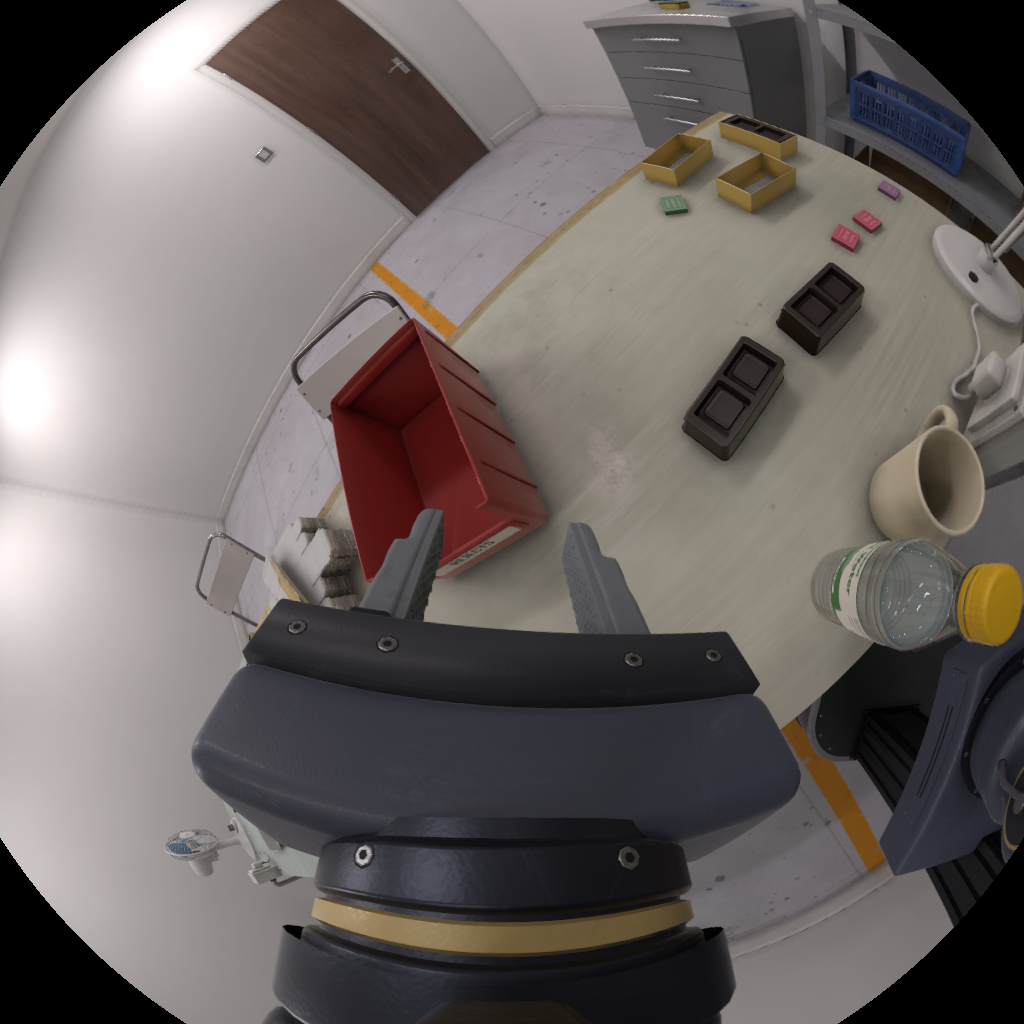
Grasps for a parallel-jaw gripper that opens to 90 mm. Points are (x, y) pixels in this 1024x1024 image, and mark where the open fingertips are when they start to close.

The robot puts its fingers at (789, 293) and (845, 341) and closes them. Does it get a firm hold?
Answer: Yes

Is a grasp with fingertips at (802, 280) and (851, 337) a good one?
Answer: Yes

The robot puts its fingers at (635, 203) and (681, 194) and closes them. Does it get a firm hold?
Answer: No

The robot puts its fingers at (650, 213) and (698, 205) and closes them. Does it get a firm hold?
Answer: Yes

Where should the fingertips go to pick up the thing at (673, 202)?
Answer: [[654, 209], [692, 204]]

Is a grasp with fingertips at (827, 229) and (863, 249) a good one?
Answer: Yes

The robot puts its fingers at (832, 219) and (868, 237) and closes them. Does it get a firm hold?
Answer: No

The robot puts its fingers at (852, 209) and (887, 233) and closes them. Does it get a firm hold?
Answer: Yes

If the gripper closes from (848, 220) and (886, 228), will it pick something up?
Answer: Yes

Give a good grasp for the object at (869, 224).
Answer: [[852, 210], [881, 238]]

